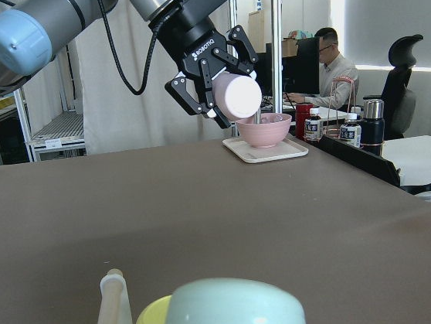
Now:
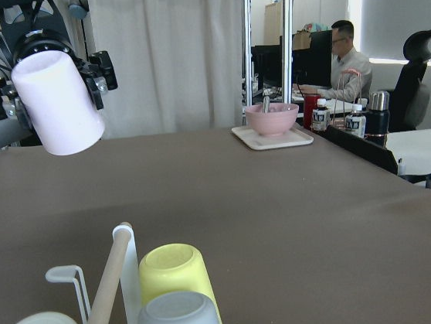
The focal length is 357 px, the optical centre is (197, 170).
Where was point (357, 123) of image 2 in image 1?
[352, 132]
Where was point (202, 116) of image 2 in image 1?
[190, 127]
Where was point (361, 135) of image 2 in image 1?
[357, 145]
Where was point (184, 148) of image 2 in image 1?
[175, 162]
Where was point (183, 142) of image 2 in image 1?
[173, 156]
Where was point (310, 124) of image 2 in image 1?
[303, 134]
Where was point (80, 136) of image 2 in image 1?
moved
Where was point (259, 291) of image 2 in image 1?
out of view
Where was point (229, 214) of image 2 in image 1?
[227, 238]
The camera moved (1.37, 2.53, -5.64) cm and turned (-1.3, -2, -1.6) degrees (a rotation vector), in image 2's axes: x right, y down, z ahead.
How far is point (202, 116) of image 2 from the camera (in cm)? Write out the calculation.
Same point in image 1: (190, 127)
Lens distortion: small
With the camera's turn undone = (190, 127) rotated by (1.3, 2, 1.6) degrees = (204, 119)
Disparity in y = 119 - 116 = 3 px, too small to triangulate
Depth ≈ 200.9 cm
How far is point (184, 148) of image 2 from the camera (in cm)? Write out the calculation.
Same point in image 1: (175, 162)
Lens distortion: small
With the camera's turn undone = (175, 162) rotated by (1.3, 2, 1.6) degrees = (188, 153)
Disparity in y = 153 - 148 = 5 px, too small to triangulate
Depth ≈ 125.3 cm
